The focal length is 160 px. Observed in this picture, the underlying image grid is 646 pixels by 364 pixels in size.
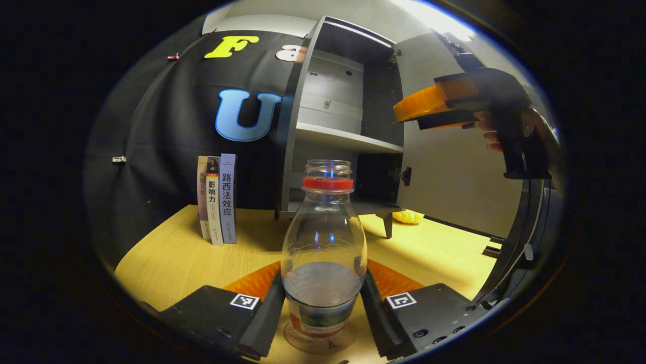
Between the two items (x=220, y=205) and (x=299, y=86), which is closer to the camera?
(x=299, y=86)

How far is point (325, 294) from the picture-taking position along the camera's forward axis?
0.08 m

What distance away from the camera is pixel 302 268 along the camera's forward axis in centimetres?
8.7

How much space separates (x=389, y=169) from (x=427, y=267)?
0.39 meters

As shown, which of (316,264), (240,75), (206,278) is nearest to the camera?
(316,264)

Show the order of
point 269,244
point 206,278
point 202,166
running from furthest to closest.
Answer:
point 269,244
point 202,166
point 206,278

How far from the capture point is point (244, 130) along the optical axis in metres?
0.65

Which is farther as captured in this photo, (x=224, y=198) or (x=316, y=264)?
(x=224, y=198)

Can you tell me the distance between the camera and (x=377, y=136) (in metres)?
0.60

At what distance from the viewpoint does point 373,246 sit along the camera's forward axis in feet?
1.53

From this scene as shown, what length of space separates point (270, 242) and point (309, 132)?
0.37 metres

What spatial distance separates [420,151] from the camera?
39.8 cm

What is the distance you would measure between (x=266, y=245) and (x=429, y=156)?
54.5cm

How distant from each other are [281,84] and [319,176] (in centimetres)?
84.5

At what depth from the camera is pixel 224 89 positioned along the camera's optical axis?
555 mm

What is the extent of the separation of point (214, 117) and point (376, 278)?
83.5cm

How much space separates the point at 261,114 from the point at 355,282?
0.80 m

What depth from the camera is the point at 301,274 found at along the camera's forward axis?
0.09m

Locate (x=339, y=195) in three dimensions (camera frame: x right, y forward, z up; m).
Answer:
(0.011, 0.096, -0.008)

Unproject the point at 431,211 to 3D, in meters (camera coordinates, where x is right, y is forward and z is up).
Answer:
(0.299, 0.359, -0.081)

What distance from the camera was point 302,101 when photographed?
1.906ft

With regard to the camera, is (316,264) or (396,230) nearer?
(316,264)

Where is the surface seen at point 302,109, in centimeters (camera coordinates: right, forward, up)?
(-7.4, 59.2, 34.5)
